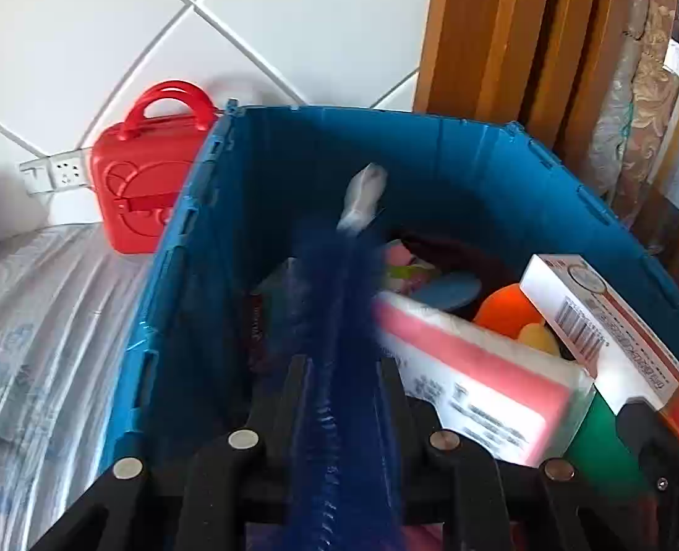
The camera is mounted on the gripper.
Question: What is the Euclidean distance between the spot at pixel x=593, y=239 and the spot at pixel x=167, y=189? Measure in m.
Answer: 0.594 m

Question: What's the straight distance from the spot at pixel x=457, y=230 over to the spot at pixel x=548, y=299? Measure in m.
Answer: 0.432 m

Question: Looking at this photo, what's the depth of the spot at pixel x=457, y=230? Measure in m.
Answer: 0.578 m

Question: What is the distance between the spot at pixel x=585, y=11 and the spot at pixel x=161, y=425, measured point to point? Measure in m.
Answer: 0.924 m

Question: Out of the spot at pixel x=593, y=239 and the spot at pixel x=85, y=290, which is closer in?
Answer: The spot at pixel x=593, y=239

